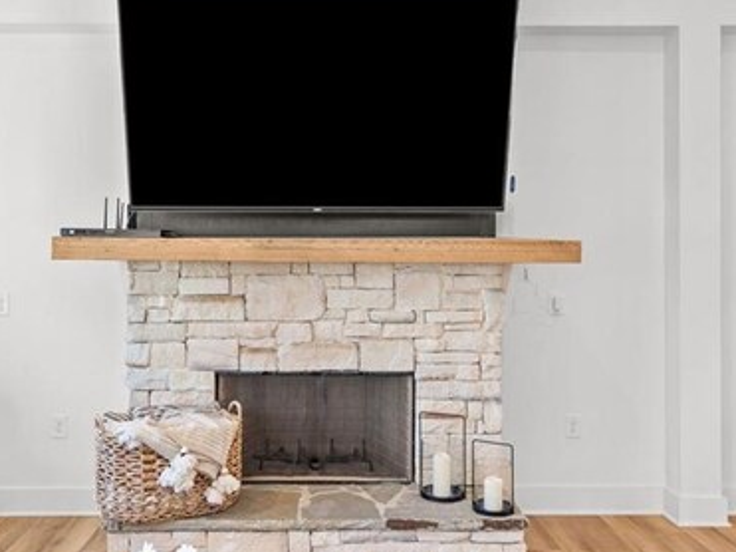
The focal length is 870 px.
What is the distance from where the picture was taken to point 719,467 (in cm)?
428

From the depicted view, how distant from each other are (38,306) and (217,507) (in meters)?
1.65

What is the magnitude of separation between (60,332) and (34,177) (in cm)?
77

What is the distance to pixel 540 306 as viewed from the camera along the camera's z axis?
4.38m

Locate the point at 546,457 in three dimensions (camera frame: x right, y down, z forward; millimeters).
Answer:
(885, 901, 4409)

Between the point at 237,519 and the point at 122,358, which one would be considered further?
the point at 122,358

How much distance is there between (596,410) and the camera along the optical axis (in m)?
4.43

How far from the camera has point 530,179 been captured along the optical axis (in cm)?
435

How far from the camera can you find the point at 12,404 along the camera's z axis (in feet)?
13.8

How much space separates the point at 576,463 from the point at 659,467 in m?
0.42

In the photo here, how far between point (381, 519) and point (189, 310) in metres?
1.11

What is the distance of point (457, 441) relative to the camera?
3544 mm

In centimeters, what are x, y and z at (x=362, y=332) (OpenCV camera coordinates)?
(-3, 23, 353)

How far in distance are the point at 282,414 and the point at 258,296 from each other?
547 mm

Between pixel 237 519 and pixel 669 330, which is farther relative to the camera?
pixel 669 330

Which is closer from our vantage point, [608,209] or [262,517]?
[262,517]

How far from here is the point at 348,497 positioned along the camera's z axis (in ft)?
11.1

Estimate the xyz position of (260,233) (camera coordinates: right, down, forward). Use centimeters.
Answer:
(-45, -18, 361)

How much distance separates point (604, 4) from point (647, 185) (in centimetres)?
92

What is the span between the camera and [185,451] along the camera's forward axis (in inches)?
121

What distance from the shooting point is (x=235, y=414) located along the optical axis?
3382 mm
